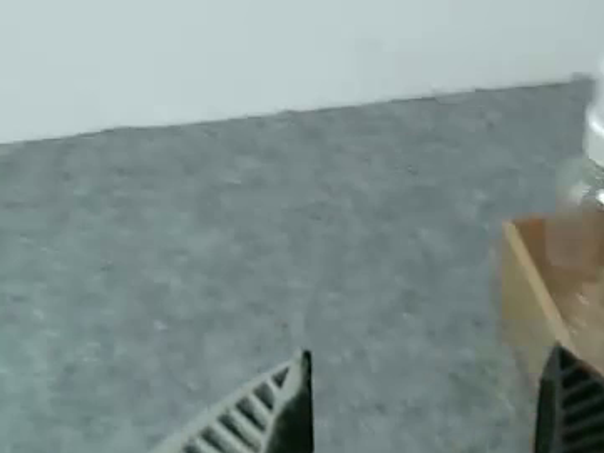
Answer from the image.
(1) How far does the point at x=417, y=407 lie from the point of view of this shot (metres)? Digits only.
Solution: 0.330
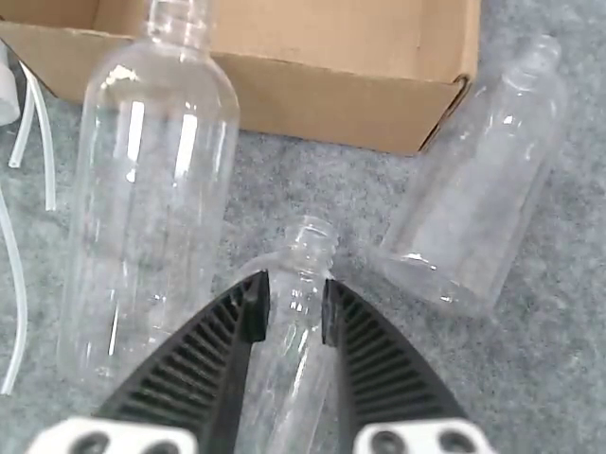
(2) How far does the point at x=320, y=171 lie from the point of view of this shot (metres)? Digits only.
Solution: 0.167
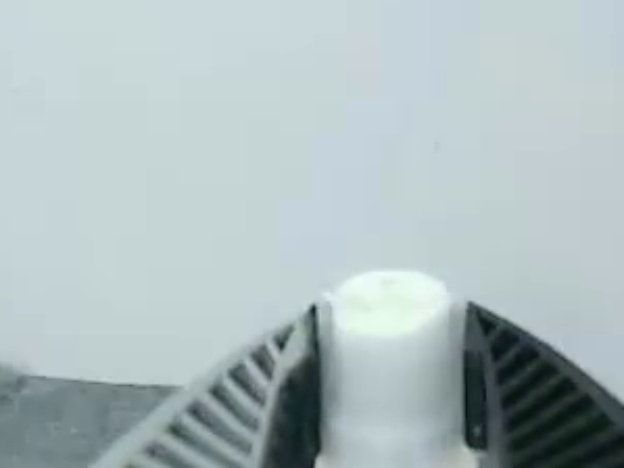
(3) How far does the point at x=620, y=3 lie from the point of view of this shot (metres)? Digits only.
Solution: 0.443
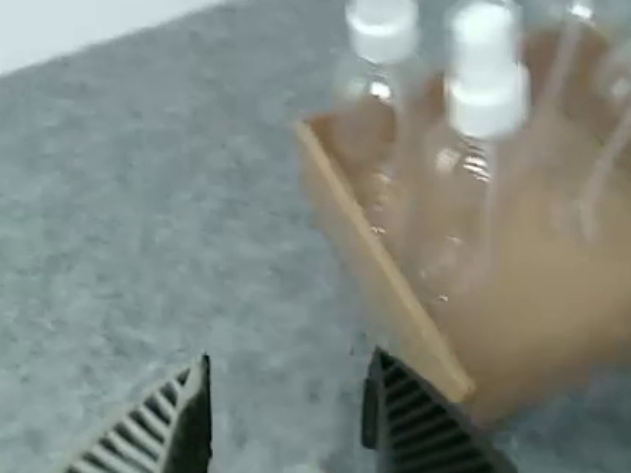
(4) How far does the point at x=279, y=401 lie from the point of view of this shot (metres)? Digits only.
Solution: 0.307
